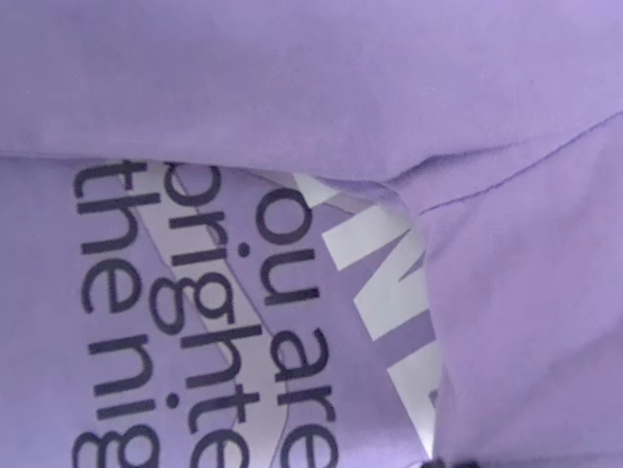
**Question:** How far away from the viewer does the spot at pixel (557, 250) sit? Give it in millimeters.
**Answer:** The camera is 122 millimeters from the spot at pixel (557, 250).

**Question:** Tell me the distance between the camera and the spot at pixel (211, 457). Give it in millimeters.
**Answer:** I'd say 144 millimeters.

**Question:** Camera-to-spot at pixel (167, 149) range? Give it in millimeters.
**Answer:** It's 142 millimeters away.

**Question:** What depth would a depth sensor at the camera report for the spot at pixel (102, 103)? Give it in millimeters.
**Answer:** About 143 millimeters from the camera.

**Question:** How far is the spot at pixel (557, 250) away from the spot at pixel (42, 244)? Give it in millimeters.
**Answer:** About 124 millimeters apart.

**Question:** Estimate, in the real 3D scene, the distance from the spot at pixel (211, 457) to the spot at pixel (292, 335). Give it in millimeters.
**Answer:** I'd say 32 millimeters.

